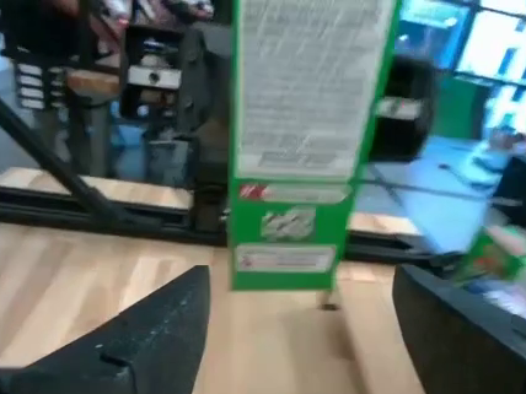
### Give the along-axis distance from the fingertip plane to the green box at (506, 257).
[1] 13.1 centimetres
[2] 25.6 centimetres
2

### Left/right offset of the green box at (506, 257) with respect to the end effector?
[1] left by 21.8 centimetres
[2] right by 21.8 centimetres
2

